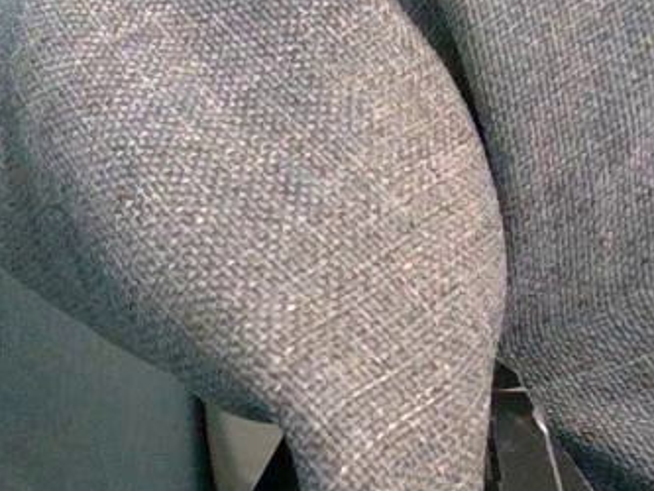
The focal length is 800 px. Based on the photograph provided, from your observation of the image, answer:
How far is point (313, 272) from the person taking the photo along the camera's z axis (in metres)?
0.073

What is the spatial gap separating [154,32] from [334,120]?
25 mm

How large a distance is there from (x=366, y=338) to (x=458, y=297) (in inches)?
0.45

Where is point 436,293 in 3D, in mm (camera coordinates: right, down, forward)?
(10, 5, 76)

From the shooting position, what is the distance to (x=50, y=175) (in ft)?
0.298

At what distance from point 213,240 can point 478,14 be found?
43 millimetres

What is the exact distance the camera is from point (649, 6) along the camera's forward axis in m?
0.095

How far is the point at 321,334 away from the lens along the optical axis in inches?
2.75

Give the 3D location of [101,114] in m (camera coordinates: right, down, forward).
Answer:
(-0.024, -0.014, 0.088)

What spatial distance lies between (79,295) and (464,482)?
0.163 feet

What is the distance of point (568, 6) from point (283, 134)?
39 mm

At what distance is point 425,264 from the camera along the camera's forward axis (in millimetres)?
77

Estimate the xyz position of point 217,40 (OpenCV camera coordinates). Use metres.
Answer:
(-0.012, -0.023, 0.090)

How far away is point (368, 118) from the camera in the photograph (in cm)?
8.4

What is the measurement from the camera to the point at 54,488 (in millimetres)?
258

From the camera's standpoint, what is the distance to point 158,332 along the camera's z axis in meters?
0.078

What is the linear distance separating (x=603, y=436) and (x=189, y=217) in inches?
2.09

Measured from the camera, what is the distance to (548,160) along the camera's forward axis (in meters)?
0.095
